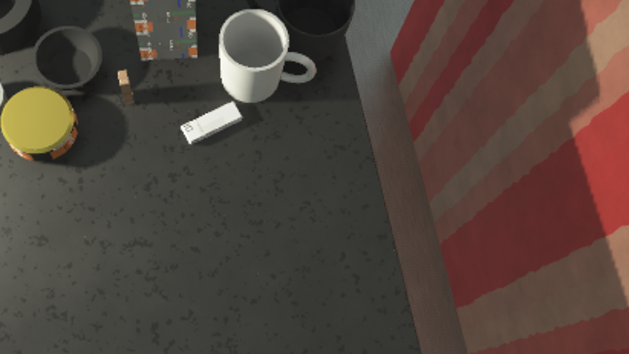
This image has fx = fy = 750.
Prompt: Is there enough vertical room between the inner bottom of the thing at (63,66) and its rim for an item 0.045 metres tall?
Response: no

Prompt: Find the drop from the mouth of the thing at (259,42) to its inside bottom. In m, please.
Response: 0.090 metres

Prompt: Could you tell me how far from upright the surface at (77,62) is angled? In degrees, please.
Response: 90 degrees

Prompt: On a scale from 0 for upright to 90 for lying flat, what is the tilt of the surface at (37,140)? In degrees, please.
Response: 89 degrees

